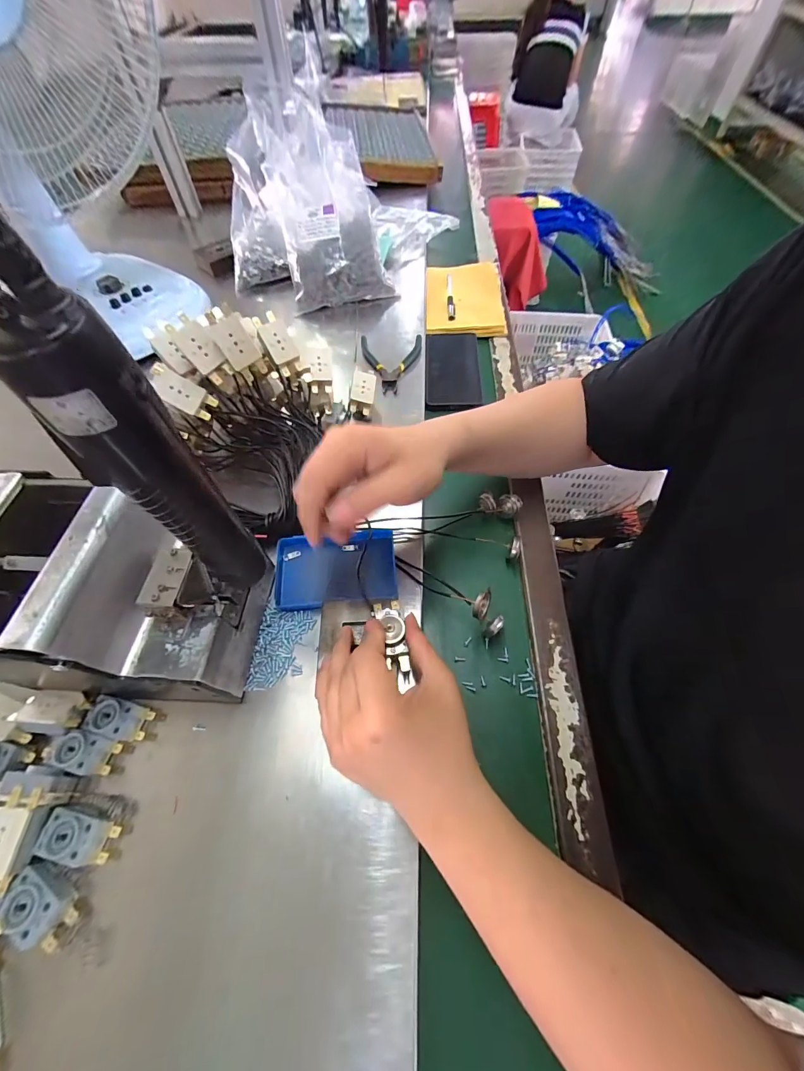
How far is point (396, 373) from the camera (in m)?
0.524
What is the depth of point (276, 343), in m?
0.358
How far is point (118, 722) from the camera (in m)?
0.292
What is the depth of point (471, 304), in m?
0.640
